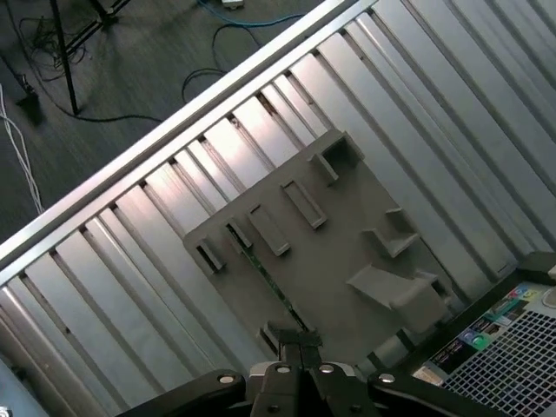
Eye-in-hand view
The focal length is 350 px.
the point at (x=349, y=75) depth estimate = 38.1 centimeters
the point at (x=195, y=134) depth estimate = 37.3 centimeters
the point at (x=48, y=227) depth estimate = 36.3 centimeters
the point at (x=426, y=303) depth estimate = 22.9 centimeters
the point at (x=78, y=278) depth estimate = 36.3 centimeters
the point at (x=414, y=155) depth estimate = 38.0 centimeters
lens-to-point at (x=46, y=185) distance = 118.2 centimeters
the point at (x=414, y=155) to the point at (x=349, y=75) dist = 11.4 centimeters
